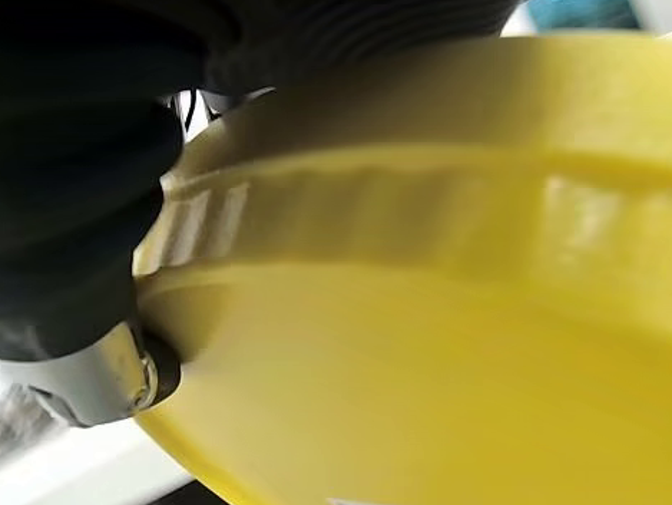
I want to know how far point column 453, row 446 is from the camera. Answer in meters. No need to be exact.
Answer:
0.09 meters
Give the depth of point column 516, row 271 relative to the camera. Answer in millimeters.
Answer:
50 millimeters
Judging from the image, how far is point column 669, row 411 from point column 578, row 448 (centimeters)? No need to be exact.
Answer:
2 centimeters
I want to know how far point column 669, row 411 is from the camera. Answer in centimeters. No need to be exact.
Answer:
6 centimeters
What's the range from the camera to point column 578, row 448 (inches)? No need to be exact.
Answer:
3 inches
